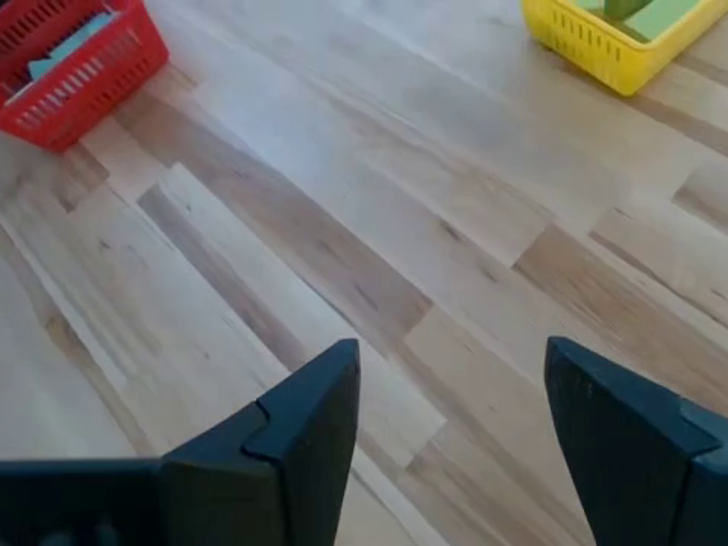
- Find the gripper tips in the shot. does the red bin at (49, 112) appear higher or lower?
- Higher.
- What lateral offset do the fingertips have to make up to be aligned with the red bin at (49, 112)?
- Left 29.2 centimeters.
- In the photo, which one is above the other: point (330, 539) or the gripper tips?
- The gripper tips.
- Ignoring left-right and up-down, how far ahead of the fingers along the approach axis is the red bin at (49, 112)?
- 30.0 centimeters.
